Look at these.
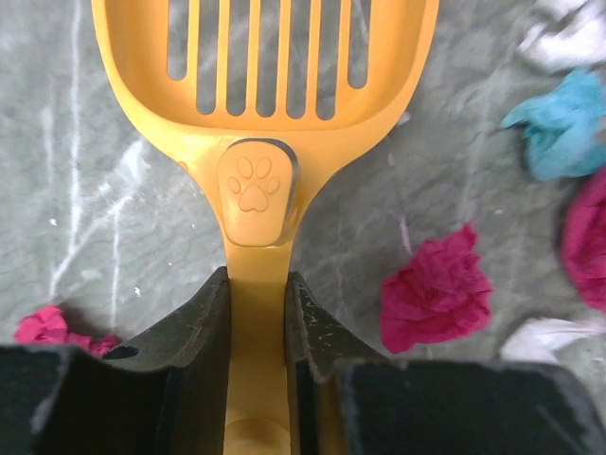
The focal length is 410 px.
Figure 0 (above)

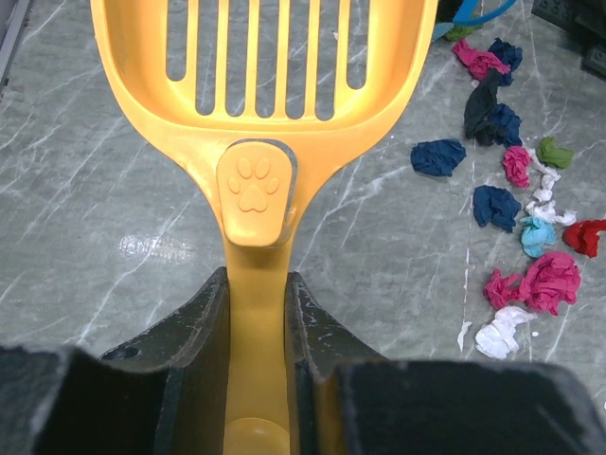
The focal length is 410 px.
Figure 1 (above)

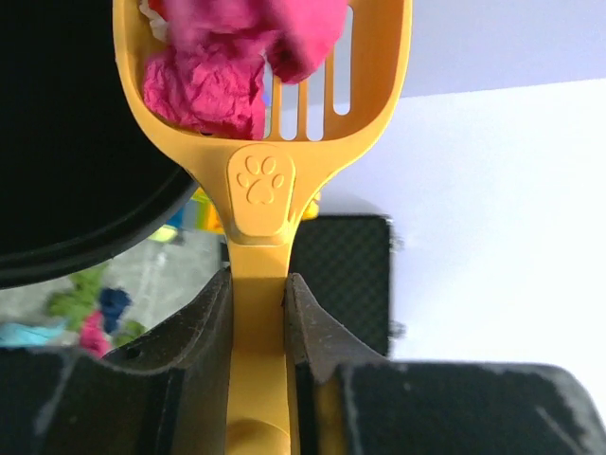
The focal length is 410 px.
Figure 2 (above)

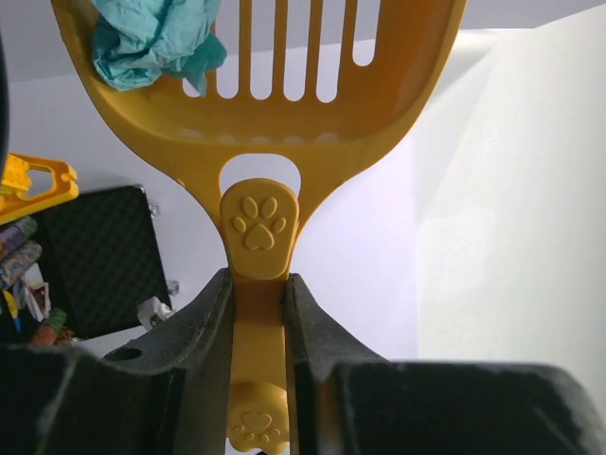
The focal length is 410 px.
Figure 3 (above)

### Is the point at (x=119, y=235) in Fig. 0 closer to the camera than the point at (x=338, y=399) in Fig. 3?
No

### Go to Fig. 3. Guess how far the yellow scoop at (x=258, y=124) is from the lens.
Approx. 12.4 cm

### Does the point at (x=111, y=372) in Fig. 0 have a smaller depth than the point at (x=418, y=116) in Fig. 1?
Yes

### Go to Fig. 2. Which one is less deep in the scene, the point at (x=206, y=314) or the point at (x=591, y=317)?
The point at (x=206, y=314)

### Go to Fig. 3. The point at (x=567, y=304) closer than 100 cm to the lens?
No

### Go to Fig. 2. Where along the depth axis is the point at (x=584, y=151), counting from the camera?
Approx. 70.7 cm

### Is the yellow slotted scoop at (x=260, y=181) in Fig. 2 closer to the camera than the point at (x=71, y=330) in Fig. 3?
Yes

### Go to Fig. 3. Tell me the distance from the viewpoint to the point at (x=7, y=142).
Approx. 17.7 cm

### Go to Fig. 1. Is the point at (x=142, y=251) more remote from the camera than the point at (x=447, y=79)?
No

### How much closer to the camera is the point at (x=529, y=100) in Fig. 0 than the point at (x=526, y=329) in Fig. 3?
106.9 cm

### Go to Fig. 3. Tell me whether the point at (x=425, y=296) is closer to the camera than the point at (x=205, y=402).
No

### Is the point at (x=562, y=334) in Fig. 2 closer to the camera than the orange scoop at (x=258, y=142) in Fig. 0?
No

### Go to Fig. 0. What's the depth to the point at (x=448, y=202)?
Approx. 18.7 cm

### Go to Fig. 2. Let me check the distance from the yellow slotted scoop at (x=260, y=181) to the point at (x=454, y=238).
Approx. 73.7 cm

